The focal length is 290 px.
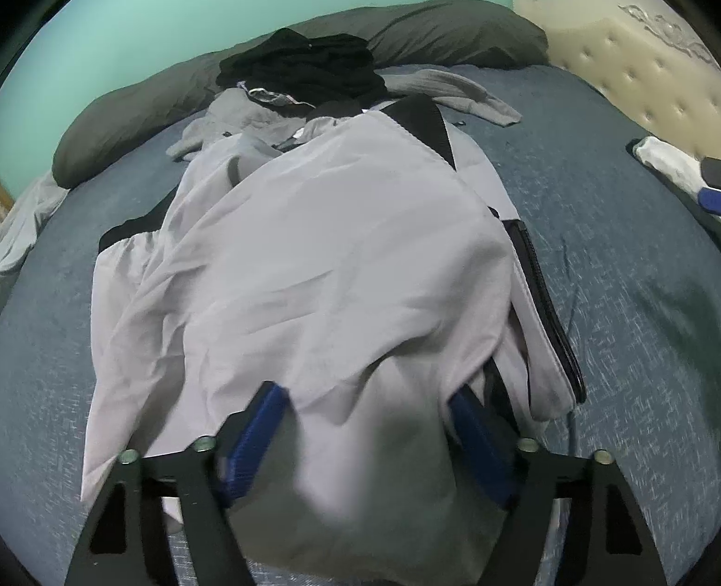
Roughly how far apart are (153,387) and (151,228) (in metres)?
0.210

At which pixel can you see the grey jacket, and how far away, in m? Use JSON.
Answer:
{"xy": [318, 270], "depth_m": 0.120}

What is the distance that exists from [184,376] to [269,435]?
0.282 ft

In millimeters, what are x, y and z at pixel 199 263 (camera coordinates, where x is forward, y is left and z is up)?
(148, 94, 18)

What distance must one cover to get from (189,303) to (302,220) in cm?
8.4

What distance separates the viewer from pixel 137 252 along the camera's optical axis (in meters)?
0.207

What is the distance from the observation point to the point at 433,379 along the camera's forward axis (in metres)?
0.101

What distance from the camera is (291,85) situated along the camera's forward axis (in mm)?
359

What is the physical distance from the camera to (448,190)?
113 mm

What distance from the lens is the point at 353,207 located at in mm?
124

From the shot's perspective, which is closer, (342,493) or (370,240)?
(342,493)

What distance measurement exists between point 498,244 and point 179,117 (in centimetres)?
83.6

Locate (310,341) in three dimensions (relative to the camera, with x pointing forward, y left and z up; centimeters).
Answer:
(11.1, 2.0, -1.9)

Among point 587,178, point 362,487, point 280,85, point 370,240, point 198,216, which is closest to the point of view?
point 362,487

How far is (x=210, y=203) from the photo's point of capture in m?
0.178

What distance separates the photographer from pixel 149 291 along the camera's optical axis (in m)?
0.138

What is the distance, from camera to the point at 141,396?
122 millimetres

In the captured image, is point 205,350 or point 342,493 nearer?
point 342,493
